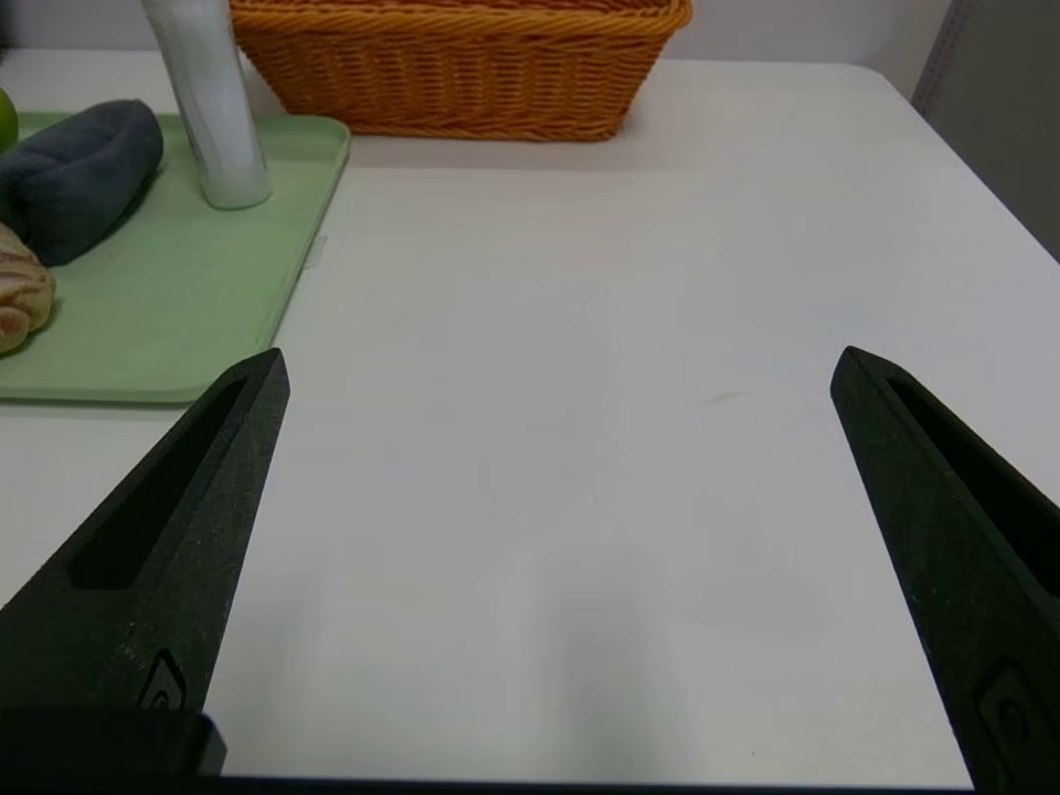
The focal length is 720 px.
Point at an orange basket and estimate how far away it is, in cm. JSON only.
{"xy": [521, 70], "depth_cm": 43.3}
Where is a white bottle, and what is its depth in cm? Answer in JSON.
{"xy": [212, 78], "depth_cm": 36.2}
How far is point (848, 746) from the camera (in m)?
0.205
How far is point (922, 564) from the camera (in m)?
0.091
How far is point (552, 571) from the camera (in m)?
0.246
